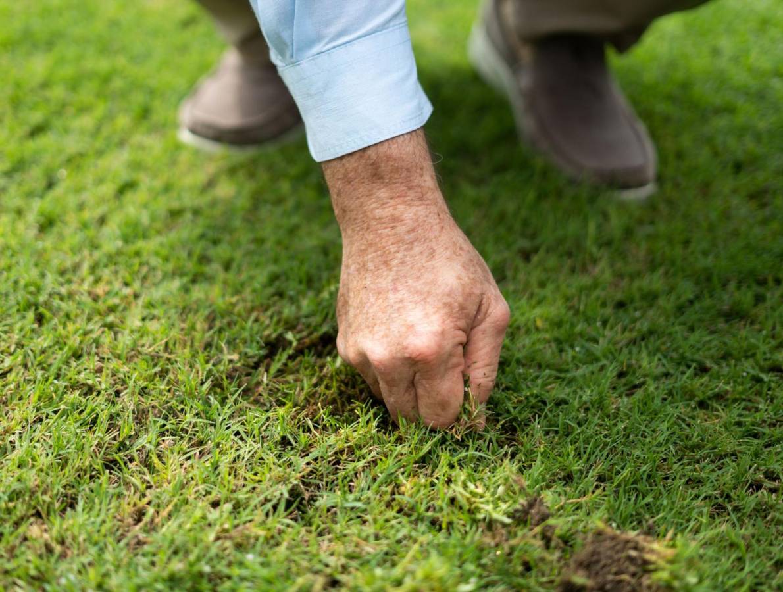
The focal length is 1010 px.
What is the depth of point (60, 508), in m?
0.618
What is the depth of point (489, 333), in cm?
65.7
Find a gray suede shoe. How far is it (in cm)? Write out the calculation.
Position in the image: (240, 104)
Edge pixels: (184, 142), (279, 77)
Span in the image = sqrt((279 - 184)^2 + (142 - 77)^2) = 115 px
True span ≈ 11.0 cm
Depth = focal length * true span / span in the image = 1010 * 11.0 / 115 = 96.6 cm
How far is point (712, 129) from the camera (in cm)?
100.0
